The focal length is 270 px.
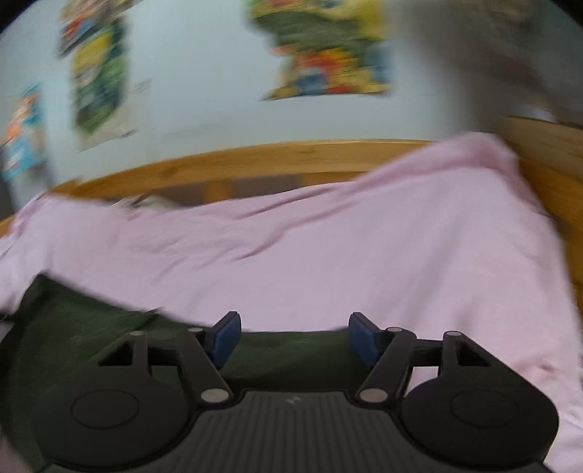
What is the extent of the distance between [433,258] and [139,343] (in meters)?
0.254

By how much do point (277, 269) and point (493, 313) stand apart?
24.3 cm

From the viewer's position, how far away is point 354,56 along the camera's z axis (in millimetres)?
406

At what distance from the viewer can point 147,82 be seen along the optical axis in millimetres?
476

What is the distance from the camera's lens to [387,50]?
15.19 inches

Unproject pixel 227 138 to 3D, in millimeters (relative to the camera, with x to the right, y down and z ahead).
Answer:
(-146, -244, 523)

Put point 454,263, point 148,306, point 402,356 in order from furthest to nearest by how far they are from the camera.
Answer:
1. point 148,306
2. point 454,263
3. point 402,356

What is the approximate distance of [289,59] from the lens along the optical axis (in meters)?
0.429

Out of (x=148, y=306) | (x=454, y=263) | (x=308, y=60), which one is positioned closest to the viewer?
(x=454, y=263)

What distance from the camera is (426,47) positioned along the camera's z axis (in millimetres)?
362

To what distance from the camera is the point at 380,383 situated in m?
0.061

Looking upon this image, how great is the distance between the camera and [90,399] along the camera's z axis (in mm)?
44

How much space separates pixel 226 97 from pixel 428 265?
494 mm

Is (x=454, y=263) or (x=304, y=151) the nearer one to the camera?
(x=454, y=263)

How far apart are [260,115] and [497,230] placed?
0.464 metres

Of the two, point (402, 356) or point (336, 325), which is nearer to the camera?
point (402, 356)

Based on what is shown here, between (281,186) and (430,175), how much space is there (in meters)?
0.263

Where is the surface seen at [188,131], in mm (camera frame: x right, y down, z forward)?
(-240, -272, 527)

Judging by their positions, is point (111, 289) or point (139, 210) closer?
point (111, 289)

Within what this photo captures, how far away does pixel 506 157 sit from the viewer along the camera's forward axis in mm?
272

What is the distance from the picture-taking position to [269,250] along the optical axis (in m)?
0.359

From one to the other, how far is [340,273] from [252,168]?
0.282 m

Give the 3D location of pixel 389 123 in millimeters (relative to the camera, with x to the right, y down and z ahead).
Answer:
(178, -251, 459)
